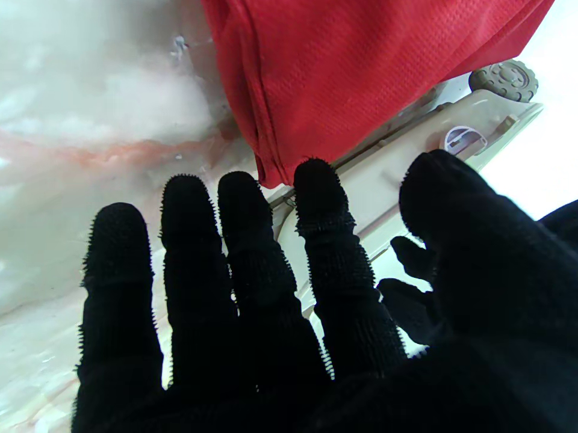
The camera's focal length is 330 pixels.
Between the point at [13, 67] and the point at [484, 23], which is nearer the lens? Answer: the point at [13, 67]
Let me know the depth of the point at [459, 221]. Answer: 7.1 cm
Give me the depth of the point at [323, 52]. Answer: 9.7 cm
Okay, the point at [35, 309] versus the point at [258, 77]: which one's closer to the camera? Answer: the point at [258, 77]
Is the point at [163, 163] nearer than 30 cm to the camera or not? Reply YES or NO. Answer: YES
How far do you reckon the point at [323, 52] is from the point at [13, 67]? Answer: 8.2 cm
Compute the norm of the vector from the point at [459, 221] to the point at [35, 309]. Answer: 20.0 cm
